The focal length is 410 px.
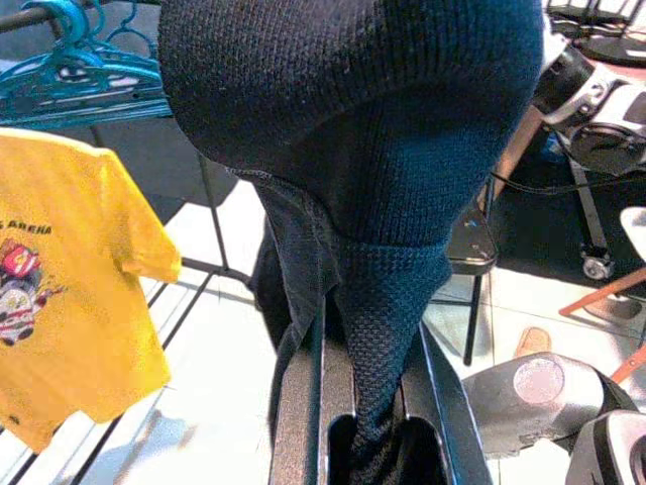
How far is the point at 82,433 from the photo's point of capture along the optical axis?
3.051ft

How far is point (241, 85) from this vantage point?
6.7cm

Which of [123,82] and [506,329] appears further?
[506,329]

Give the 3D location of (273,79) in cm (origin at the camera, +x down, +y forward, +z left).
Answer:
(-2.5, 6.4, 0.9)

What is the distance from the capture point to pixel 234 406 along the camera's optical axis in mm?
997

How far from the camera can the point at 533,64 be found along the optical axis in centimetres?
6.1

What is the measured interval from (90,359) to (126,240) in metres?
0.229

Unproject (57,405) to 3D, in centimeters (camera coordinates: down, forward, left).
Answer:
(26.1, 63.9, 42.6)

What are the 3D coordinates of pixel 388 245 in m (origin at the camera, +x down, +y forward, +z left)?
(0.001, 0.067, -0.010)

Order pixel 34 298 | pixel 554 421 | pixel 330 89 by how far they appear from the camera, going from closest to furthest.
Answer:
pixel 330 89 < pixel 554 421 < pixel 34 298

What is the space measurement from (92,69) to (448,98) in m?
0.657

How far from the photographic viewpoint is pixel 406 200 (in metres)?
0.065

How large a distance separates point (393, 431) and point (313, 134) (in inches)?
2.01

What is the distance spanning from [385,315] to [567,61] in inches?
14.75

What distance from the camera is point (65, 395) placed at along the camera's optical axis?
0.643 metres

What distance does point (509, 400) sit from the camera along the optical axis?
38.6 cm

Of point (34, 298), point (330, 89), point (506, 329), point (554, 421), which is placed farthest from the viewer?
point (506, 329)

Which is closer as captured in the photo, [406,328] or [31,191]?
[406,328]

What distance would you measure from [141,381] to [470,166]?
801 mm

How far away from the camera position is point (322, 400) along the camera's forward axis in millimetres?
64

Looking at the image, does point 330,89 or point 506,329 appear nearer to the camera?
point 330,89

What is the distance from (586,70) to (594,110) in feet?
0.113

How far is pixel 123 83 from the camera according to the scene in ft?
1.997
